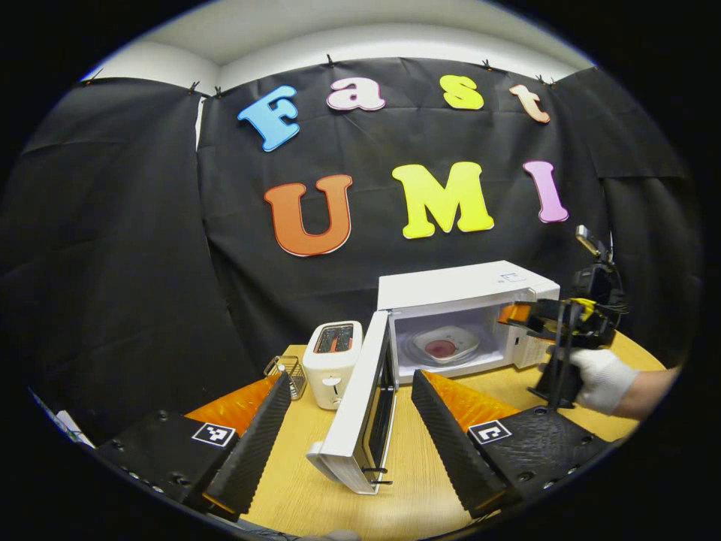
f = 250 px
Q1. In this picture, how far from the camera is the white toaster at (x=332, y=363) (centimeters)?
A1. 43.0 cm or so.

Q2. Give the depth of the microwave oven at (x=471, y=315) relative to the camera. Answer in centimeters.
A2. About 62.9 cm from the camera.

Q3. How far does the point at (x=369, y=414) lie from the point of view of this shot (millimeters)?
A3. Depth: 216 mm.

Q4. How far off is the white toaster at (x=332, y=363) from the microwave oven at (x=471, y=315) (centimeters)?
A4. Close to 42.7 cm.

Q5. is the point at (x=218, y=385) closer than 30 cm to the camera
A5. No

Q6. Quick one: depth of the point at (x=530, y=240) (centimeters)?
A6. Roughly 76.6 cm from the viewpoint.

